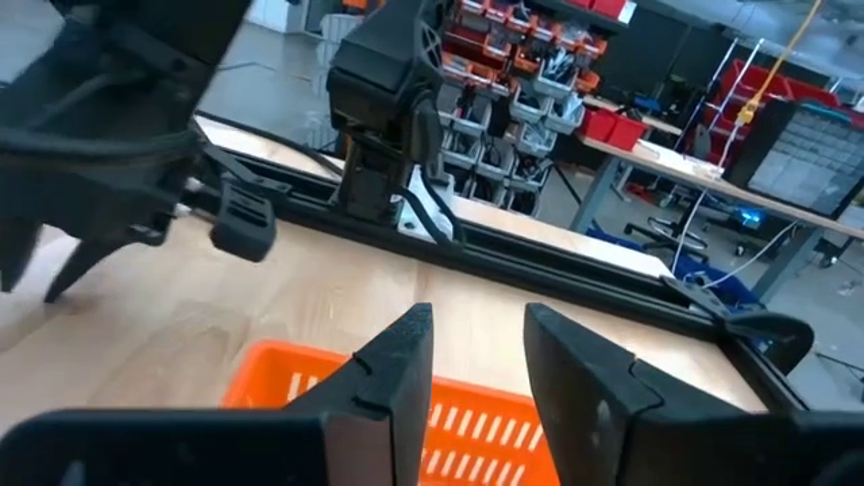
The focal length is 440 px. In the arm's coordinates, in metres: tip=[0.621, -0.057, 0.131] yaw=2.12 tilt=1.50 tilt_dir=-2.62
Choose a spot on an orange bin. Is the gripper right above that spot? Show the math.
Orange bin: pixel (483, 446)
Spot straight below the gripper: below the picture
Gap right in the picture ≈ 0.043 m
Gap up in the picture ≈ 0.052 m
Picture right, in the arm's axes = (cos(yaw), sin(yaw)) = (cos(2.12), sin(2.12)) = (-0.522, 0.853)
Picture up, in the arm's axes = (-sin(yaw), cos(yaw)) = (-0.853, -0.522)
Move = gap right × picture right + gap up × picture up = 0.043 × (-0.522, 0.853) + 0.052 × (-0.853, -0.522) = (-0.067, 0.010) m
Goal = tip + move = (0.621, -0.057) + (-0.067, 0.010) = (0.554, -0.047) m
Length of the move = √((-0.067)² + 0.010²) = 0.068 m
Lined up (within 0.02 m)? 0.068 ≥ 0.02, so no
